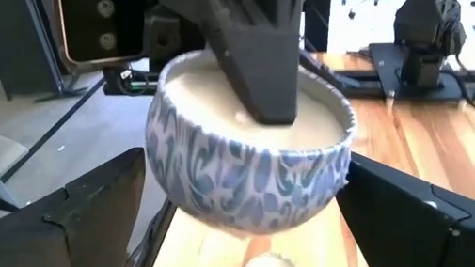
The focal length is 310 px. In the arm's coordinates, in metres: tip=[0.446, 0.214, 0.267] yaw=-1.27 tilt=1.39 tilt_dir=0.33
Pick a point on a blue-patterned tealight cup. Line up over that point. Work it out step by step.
Blue-patterned tealight cup: at (247, 158)
Where the gripper would land: (242, 158)
Gap right in the picture ≈ 0.002 m
Gap up in the picture ≈ -0.026 m
Picture right, in the arm's axes = (cos(yaw), sin(yaw)) = (cos(-1.27), sin(-1.27)) = (0.296, -0.955)
Picture up, in the arm's axes = (-sin(yaw), cos(yaw)) = (0.955, 0.296)
Move = gap right × picture right + gap up × picture up = 0.002 × (0.296, -0.955) + (-0.026) × (0.955, 0.296) = (-0.024, -0.010) m
New position = tip + move = (0.446, 0.214) + (-0.024, -0.010) = (0.422, 0.204) m
Length of the move = √((-0.024)² + (-0.010)²) = 0.026 m
Lined up before the move (within 0.02 m)? 0.026 ≥ 0.02, so no
